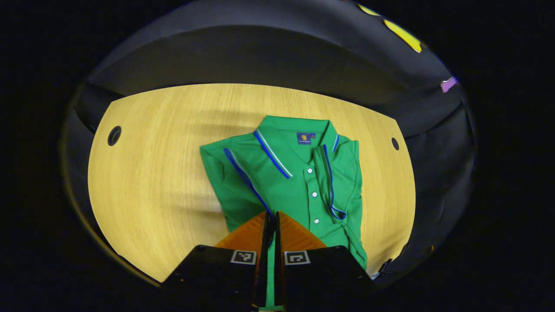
the green polo shirt seen at column 303, row 186 distance to camera	22 cm
the spot at column 270, row 73 distance to camera	24 cm
the spot at column 255, row 256 distance to camera	6 cm
the spot at column 309, row 221 distance to camera	20 cm
the spot at column 345, row 106 distance to camera	34 cm
